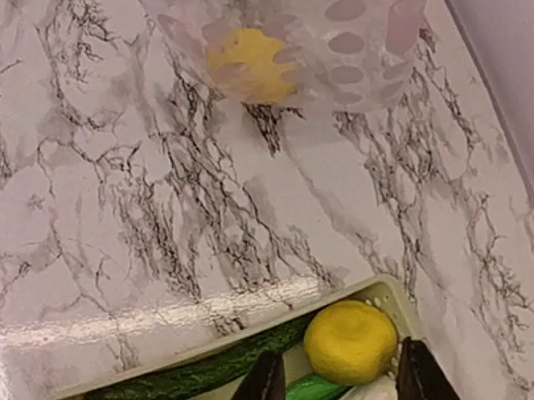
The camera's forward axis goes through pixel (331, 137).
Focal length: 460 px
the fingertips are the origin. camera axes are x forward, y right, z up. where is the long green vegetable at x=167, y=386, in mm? [213, -130, -143]
